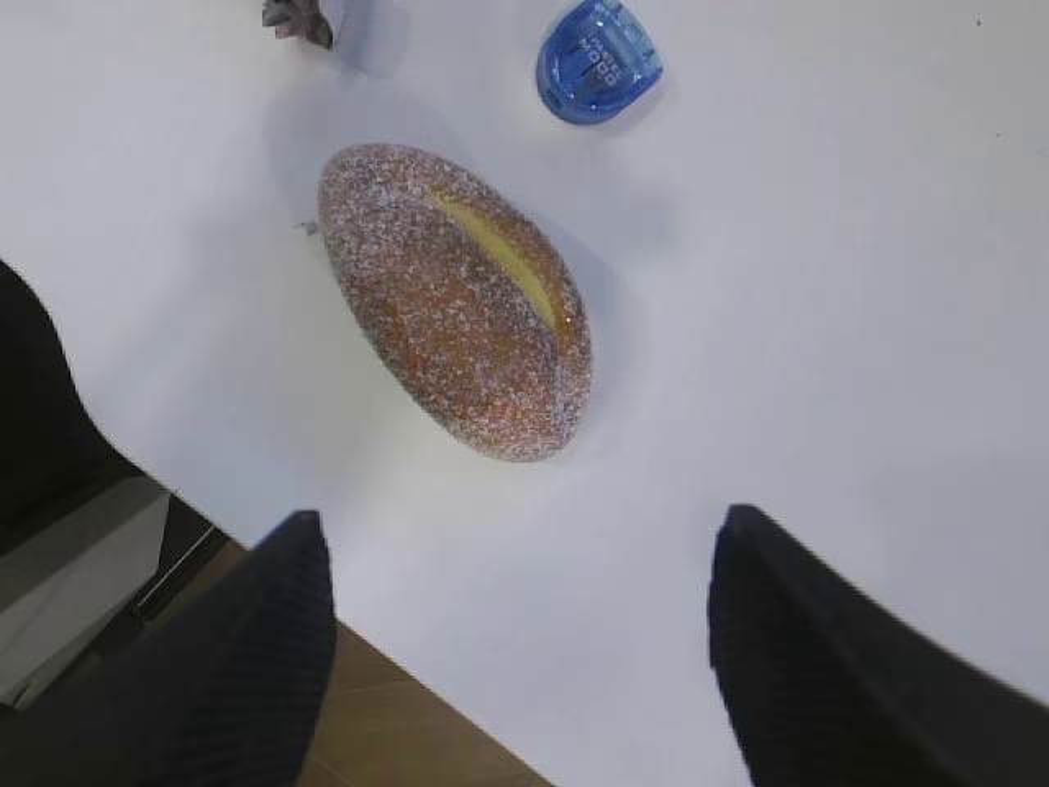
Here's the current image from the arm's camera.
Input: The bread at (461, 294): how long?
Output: Around 11.4 centimeters long.
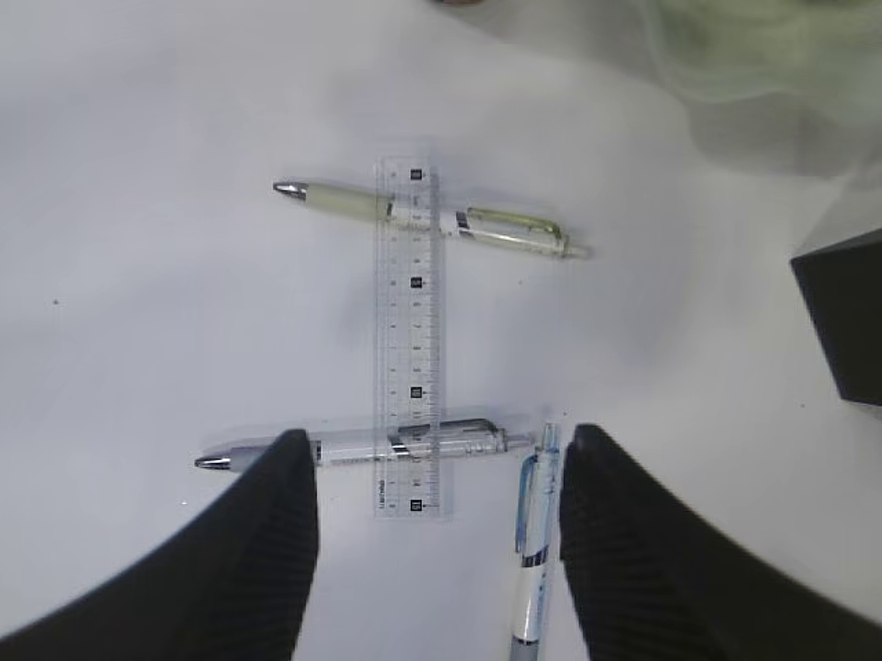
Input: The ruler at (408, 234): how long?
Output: Around 16.8 centimeters long.
